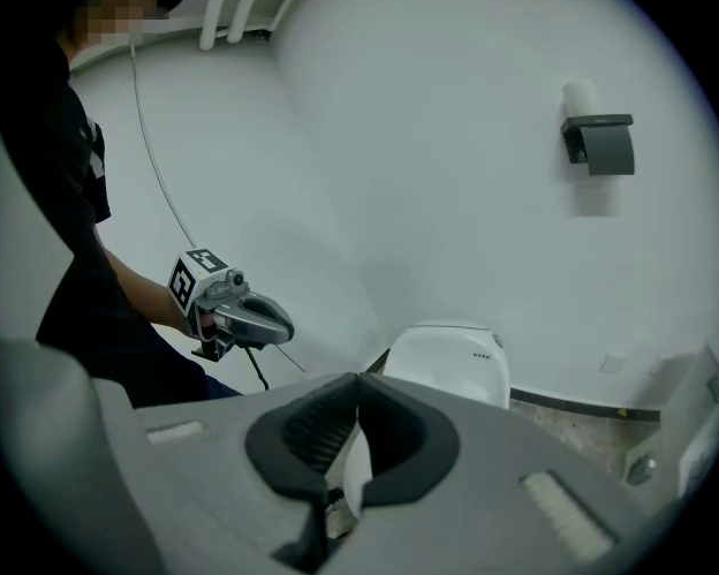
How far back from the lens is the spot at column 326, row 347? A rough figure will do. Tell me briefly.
Along the camera's viewing axis, the spot at column 326, row 347 is 101 cm out.
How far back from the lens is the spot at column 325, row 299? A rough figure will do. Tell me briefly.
Along the camera's viewing axis, the spot at column 325, row 299 is 101 cm out.
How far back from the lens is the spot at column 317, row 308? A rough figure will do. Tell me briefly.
Along the camera's viewing axis, the spot at column 317, row 308 is 98 cm out.
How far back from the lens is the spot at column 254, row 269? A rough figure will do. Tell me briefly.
Along the camera's viewing axis, the spot at column 254, row 269 is 76 cm out.
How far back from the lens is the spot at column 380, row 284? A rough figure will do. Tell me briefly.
Along the camera's viewing axis, the spot at column 380, row 284 is 103 cm out.
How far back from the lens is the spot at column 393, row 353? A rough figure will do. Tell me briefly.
Along the camera's viewing axis, the spot at column 393, row 353 is 60 cm out.
